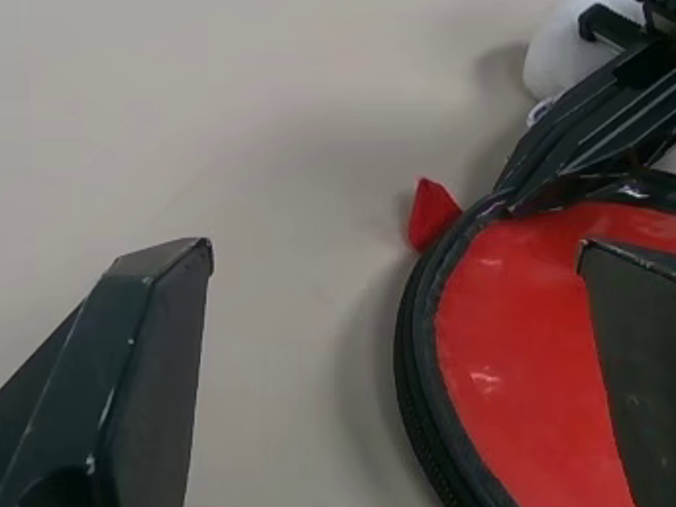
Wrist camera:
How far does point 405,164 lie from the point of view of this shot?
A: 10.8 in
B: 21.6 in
A: 10.8 in
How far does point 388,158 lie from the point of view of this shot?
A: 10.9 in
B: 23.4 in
A: 10.9 in
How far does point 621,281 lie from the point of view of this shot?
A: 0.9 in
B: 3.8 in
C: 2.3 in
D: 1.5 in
B: 3.8 in
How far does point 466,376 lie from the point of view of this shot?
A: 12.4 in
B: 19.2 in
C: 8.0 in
C: 8.0 in
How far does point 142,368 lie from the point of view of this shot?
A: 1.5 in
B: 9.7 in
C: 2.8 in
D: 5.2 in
C: 2.8 in
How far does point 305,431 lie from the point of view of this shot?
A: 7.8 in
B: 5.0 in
A: 7.8 in
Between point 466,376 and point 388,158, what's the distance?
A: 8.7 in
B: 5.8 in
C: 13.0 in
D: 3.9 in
D: 3.9 in
